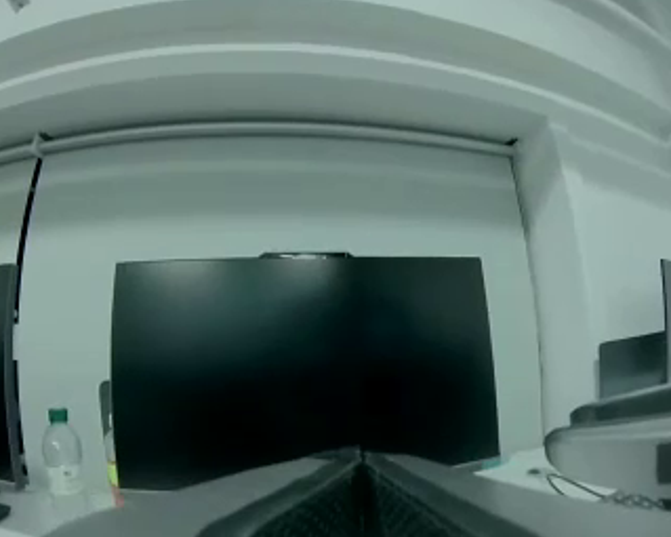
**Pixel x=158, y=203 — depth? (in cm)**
About 90.2cm.

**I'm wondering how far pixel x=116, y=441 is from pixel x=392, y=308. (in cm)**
About 40.6cm.

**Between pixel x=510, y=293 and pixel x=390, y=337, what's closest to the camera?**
Pixel x=390, y=337.

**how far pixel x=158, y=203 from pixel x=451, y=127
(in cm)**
About 98.4cm.

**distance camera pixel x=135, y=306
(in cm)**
About 38.4cm.

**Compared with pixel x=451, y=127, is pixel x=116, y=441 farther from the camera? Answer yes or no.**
No.

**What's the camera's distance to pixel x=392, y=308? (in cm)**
About 42.0cm.

